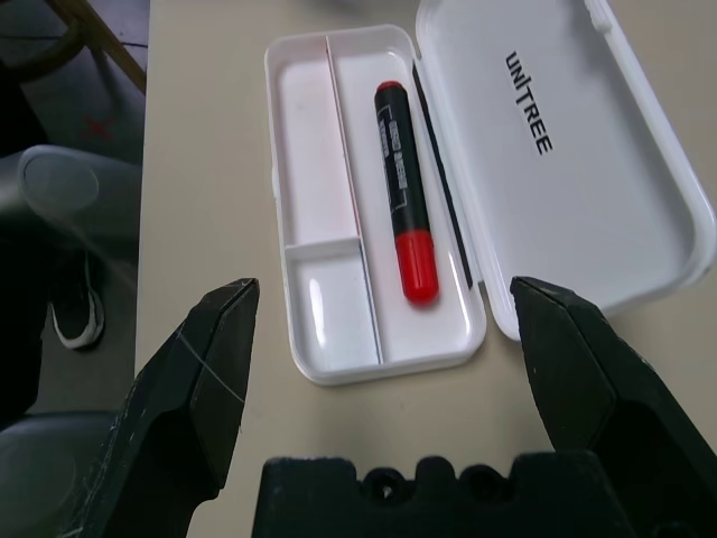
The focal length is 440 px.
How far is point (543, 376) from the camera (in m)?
0.10
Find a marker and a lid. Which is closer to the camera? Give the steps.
Marker: pixel (407, 201), depth ≈ 21.3 cm
Lid: pixel (568, 168), depth ≈ 16.5 cm
Comparison: 16.5 < 21.3
Answer: lid
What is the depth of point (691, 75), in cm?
25.6
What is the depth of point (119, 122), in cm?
117.2
